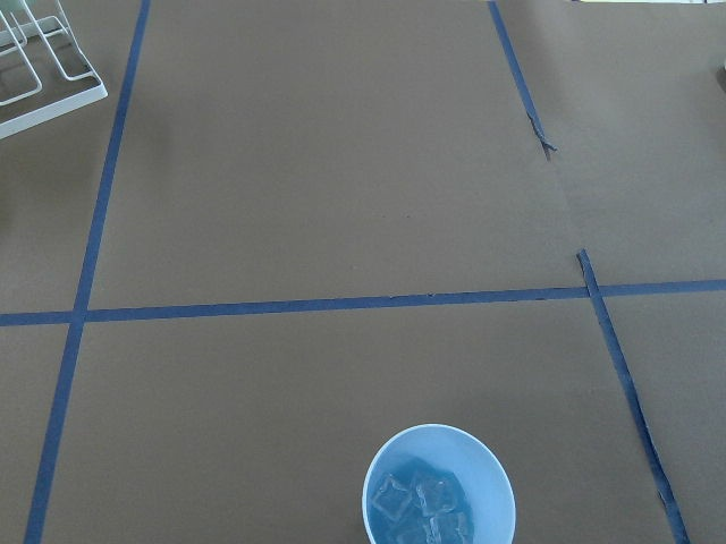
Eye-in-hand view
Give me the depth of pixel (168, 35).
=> 56.0 centimeters.
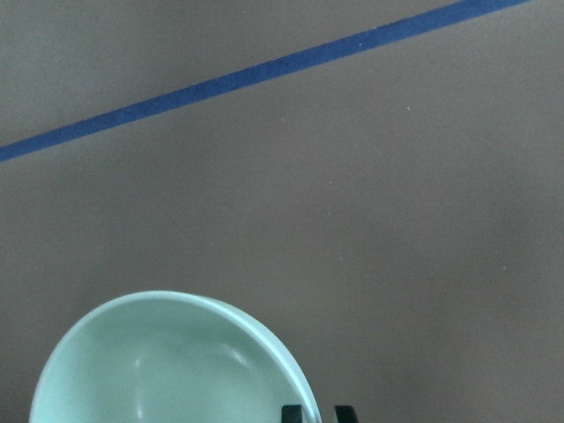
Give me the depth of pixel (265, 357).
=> 19.7 centimeters.
